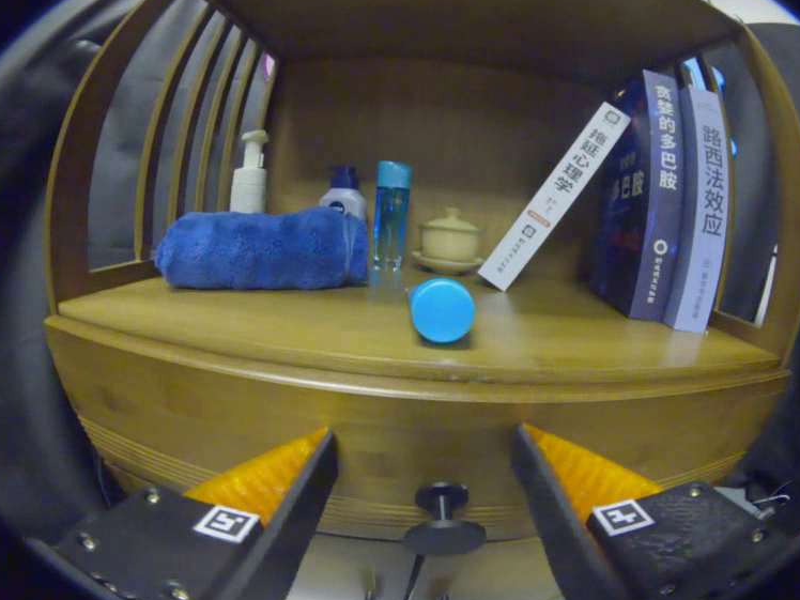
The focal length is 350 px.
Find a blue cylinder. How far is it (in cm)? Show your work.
Location: (442, 310)
Endpoints: (411, 311), (475, 311)
Size in pixels = 475 - 411 = 64 px
Real size: about 3.0 cm
Distance from the camera = focal length * real size / size in pixels = 350 * 3.0 / 64 = 16.4 cm
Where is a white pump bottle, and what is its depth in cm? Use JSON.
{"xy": [250, 177], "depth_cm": 35.4}
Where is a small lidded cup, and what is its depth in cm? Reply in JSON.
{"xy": [450, 241], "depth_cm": 37.1}
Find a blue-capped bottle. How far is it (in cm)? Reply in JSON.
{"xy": [343, 193], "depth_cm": 39.9}
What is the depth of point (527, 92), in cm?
42.3
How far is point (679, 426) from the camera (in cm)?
14.8
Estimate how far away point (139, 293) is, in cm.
19.3
